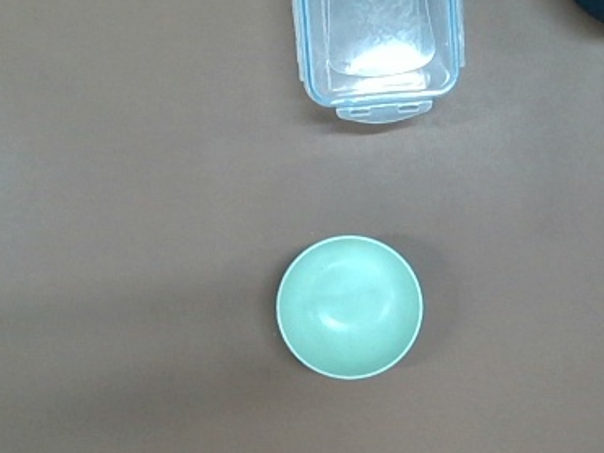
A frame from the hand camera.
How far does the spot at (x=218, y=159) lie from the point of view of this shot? about 62 centimetres
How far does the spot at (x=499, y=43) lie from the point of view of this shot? about 59 centimetres
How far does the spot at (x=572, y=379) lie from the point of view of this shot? about 60 centimetres
